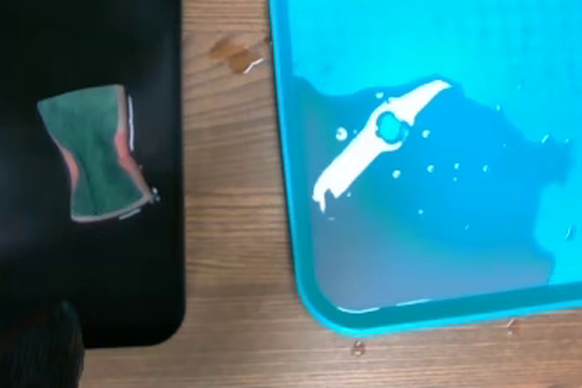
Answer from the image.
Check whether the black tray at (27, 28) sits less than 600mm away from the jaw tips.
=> yes
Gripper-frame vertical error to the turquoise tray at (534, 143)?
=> down 136mm
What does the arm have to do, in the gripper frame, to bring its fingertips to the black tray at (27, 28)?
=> left 245mm / down 42mm / forward 339mm
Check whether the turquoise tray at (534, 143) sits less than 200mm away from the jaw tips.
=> no
